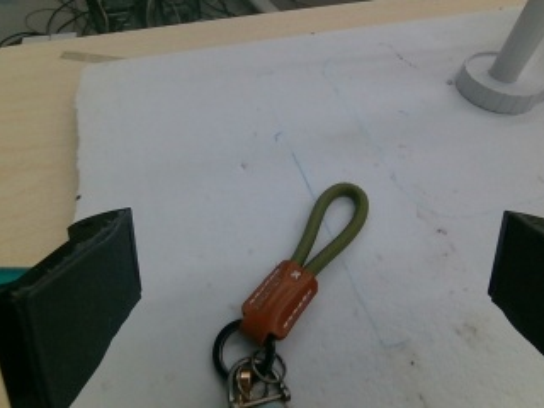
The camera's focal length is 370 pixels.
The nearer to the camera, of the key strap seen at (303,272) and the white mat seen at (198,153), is the key strap.
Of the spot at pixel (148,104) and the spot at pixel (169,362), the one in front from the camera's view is the spot at pixel (169,362).
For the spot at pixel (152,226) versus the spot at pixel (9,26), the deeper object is the spot at pixel (9,26).
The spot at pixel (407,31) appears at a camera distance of 33.2 cm.
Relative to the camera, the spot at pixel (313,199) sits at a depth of 21.8 cm.
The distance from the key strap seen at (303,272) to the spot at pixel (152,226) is 8.9 cm.
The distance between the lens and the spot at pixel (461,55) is 31.0 cm.
